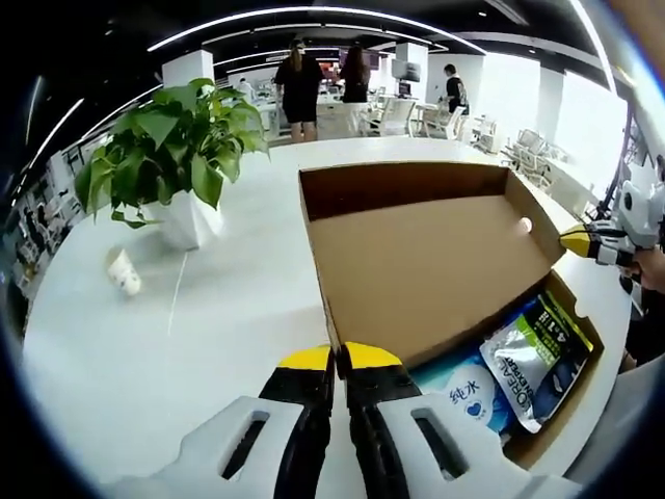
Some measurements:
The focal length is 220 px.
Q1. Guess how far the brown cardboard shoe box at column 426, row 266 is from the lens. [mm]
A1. I'd estimate 181 mm.

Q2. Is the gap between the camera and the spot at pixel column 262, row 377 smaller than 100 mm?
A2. No.

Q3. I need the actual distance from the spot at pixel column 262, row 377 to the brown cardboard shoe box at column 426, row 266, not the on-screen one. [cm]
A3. 21.0 cm or so.

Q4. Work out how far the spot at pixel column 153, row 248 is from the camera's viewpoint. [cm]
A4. I'd say 36.5 cm.

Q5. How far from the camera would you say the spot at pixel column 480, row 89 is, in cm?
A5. Depth: 357.5 cm.

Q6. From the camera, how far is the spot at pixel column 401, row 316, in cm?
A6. Somewhere near 15.7 cm.

